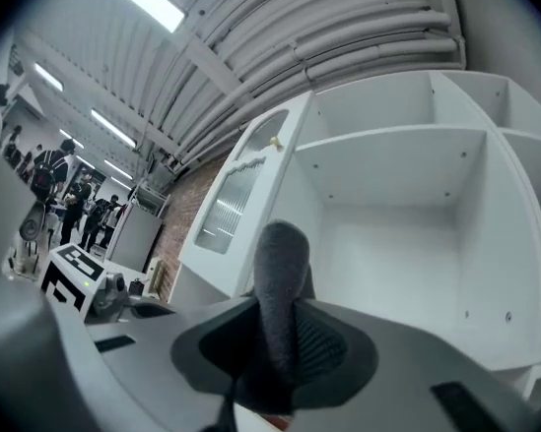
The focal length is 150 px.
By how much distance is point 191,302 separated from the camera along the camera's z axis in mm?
409

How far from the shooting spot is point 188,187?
214.2cm

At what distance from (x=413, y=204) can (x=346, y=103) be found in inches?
15.64

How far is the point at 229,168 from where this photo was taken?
0.47 meters

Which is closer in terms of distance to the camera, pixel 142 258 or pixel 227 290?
pixel 227 290

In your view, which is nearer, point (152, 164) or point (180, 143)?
point (180, 143)

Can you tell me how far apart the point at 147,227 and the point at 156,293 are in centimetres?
115.0

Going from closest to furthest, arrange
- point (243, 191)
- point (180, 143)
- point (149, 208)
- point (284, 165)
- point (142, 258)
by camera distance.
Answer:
point (284, 165) < point (243, 191) < point (142, 258) < point (180, 143) < point (149, 208)

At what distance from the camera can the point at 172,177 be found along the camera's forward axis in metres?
3.16

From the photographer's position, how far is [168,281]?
114.1cm

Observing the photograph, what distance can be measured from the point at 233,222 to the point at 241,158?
22.8 cm

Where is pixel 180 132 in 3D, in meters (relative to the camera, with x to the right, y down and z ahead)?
(-1.593, -1.487, 2.260)

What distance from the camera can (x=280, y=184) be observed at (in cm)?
28.8

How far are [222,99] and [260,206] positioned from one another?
2.01 meters

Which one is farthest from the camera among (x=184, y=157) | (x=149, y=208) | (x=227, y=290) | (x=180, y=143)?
(x=149, y=208)

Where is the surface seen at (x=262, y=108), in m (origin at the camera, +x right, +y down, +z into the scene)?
(-0.084, -1.000, 1.228)

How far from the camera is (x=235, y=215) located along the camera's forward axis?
0.32 metres

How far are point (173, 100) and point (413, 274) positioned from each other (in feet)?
9.52

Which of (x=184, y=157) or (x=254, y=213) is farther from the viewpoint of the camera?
(x=184, y=157)

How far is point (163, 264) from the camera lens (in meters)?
1.42

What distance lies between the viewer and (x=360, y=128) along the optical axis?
1.527 feet

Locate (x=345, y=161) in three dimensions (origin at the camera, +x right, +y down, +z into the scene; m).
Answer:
(0.163, -0.121, 0.296)

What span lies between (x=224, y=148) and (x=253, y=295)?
2132mm
